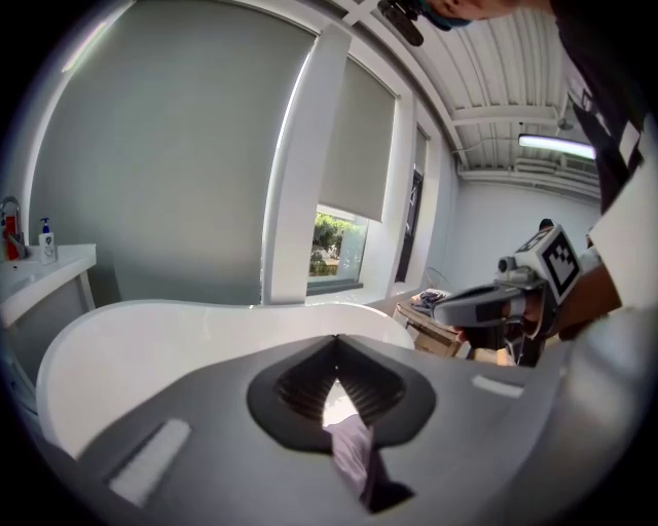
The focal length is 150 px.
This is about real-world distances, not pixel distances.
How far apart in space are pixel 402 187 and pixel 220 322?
1547 millimetres

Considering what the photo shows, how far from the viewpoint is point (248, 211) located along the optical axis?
28.24 inches

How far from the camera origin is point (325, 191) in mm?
940

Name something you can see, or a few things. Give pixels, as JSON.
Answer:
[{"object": "cloth", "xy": [355, 459]}]

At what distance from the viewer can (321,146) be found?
691 mm

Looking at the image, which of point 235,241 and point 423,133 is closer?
point 235,241

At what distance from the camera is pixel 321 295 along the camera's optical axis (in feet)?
4.062

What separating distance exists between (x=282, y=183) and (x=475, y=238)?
333.8 cm

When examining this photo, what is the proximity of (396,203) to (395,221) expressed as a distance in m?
0.157

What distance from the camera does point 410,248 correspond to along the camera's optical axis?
6.465ft

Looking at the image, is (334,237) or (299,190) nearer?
(299,190)

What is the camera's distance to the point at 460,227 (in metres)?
2.504

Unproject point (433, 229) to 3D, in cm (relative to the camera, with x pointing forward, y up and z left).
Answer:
(175.2, 42.1, -128.2)

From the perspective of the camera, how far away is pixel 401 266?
2.076m

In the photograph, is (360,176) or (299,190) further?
(360,176)

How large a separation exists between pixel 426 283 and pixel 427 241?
0.609 metres

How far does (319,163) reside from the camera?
0.713 meters

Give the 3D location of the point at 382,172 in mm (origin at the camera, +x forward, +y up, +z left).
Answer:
(1220, 802, -443)
